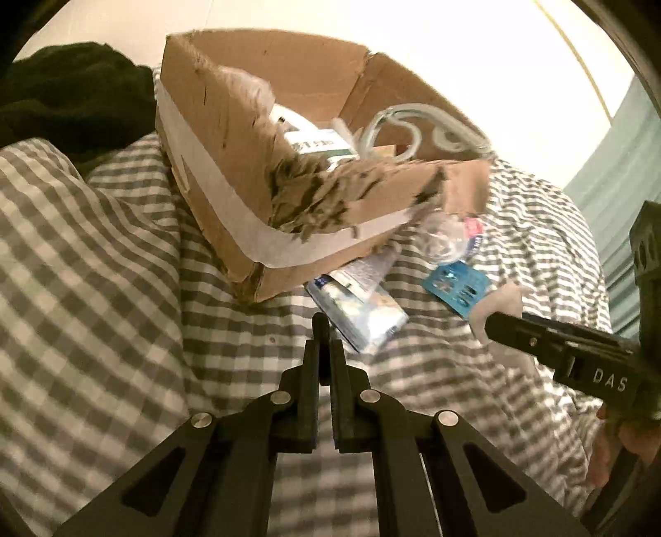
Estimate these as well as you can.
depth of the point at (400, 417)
Approx. 6.2 cm
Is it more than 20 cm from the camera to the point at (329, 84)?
Yep
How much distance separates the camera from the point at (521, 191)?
Approx. 39.2 cm
